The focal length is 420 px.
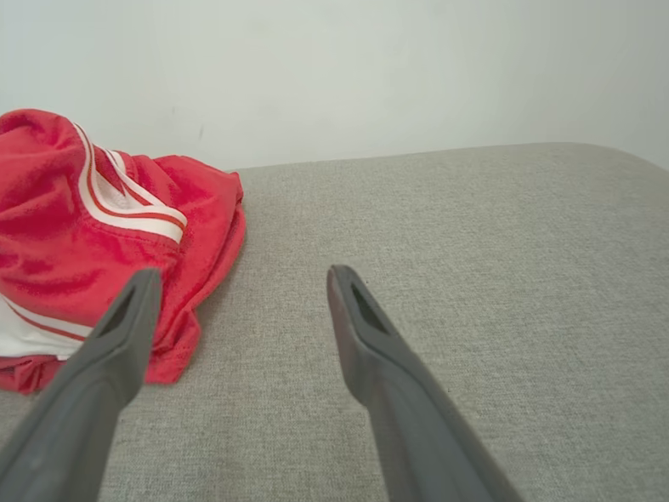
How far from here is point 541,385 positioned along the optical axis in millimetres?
210

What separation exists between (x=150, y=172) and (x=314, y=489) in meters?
0.21

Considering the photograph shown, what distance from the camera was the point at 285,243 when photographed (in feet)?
0.99

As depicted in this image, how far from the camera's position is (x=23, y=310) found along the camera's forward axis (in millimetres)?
165

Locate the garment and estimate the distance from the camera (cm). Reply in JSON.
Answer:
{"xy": [53, 209], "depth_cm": 18.2}

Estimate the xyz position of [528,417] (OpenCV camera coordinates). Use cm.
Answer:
(8.5, 7.4, 19.6)

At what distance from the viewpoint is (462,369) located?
0.22 metres

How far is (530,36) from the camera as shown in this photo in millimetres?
582

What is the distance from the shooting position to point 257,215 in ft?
1.11

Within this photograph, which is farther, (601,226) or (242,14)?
(242,14)

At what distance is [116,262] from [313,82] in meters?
0.46

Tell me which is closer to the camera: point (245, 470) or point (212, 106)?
point (245, 470)

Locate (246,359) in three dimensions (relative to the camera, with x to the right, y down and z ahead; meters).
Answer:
(-0.046, 0.058, 0.214)

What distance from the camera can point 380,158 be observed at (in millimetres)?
465

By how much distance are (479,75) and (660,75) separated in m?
0.24

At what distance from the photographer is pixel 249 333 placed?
0.750ft

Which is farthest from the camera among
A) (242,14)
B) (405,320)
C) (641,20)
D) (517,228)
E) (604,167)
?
(641,20)

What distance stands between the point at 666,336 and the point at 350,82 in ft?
1.53
